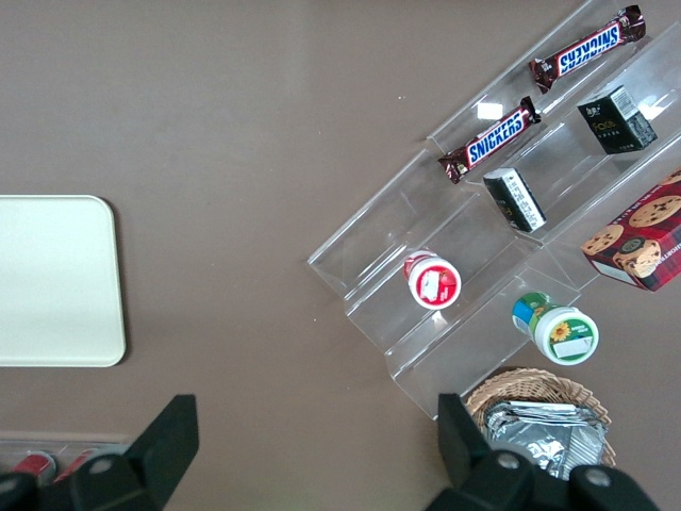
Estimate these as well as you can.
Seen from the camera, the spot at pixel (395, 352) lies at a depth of 21.6 inches.
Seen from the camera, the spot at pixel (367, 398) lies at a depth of 25.7 inches.
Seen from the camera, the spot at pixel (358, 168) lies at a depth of 23.5 inches.
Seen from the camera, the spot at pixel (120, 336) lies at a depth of 25.2 inches.
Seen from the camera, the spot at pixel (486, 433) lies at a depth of 23.1 inches.
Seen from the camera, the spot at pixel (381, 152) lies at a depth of 23.3 inches.
